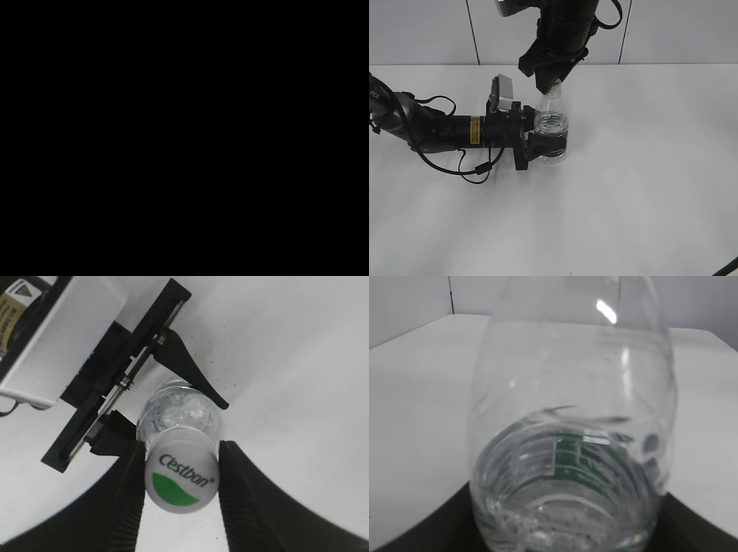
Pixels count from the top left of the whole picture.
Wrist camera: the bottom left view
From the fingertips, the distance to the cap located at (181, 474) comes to 1.0 centimetres.
